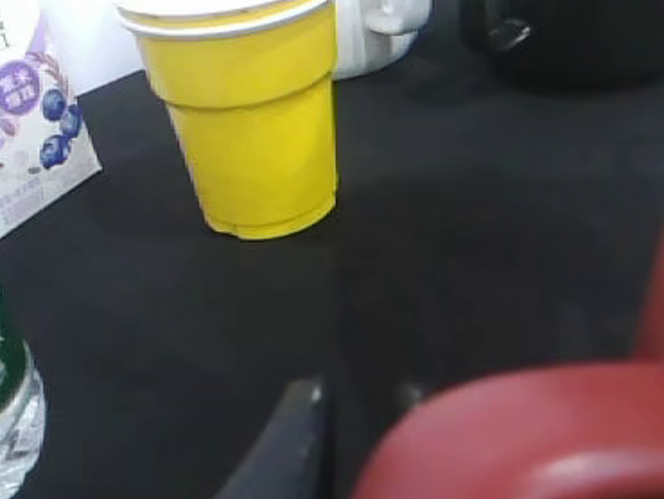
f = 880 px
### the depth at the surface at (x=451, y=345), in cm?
23.4 cm or so.

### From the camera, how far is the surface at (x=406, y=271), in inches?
Roughly 10.4 in from the viewpoint.

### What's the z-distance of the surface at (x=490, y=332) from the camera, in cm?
It's about 23.6 cm away.

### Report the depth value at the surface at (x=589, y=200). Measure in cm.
28.6 cm or so.

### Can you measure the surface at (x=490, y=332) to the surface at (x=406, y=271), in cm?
Close to 3.8 cm.

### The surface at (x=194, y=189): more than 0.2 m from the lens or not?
yes

